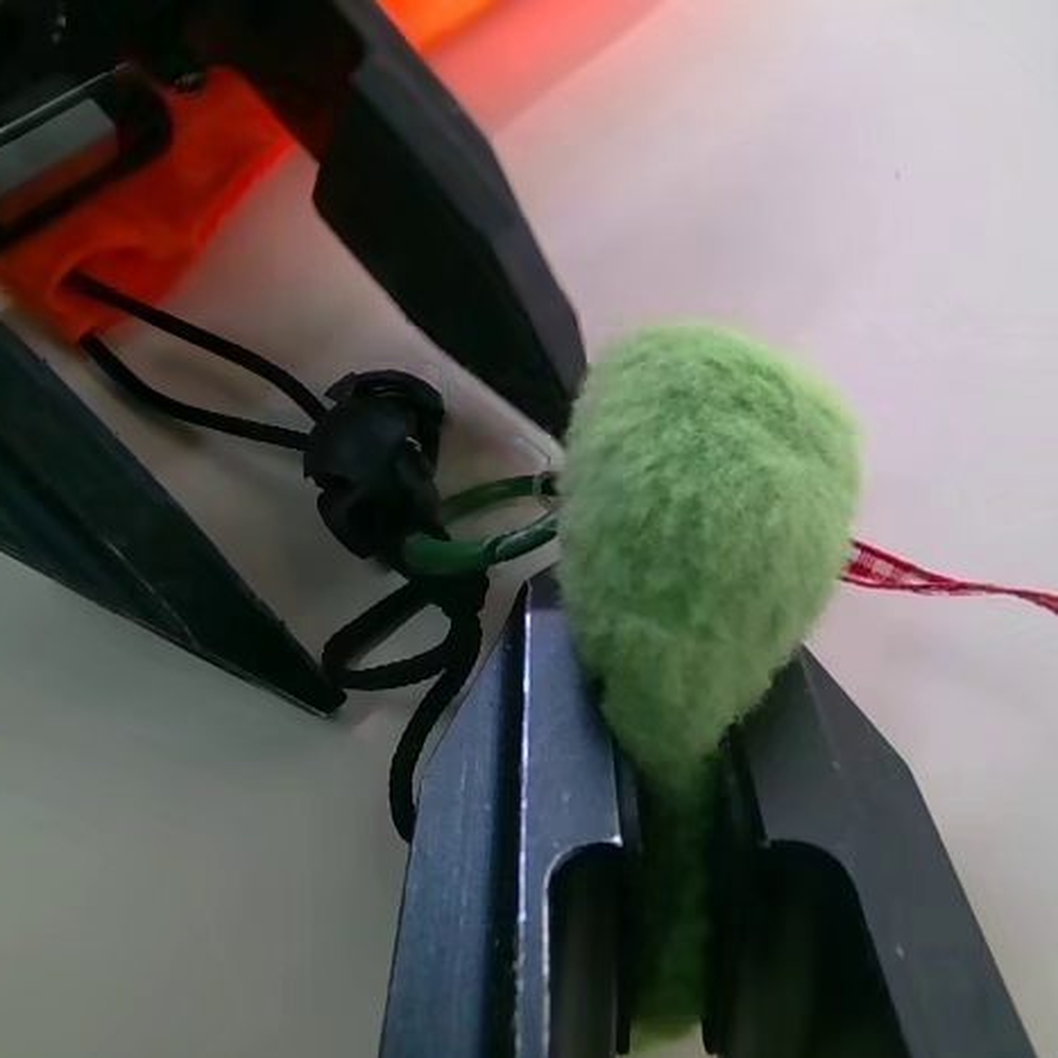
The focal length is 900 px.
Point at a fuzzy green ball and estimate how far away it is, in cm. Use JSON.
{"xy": [707, 526], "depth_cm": 6.3}
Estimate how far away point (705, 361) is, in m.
0.07
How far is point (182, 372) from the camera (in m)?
0.14
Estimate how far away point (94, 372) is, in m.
0.14
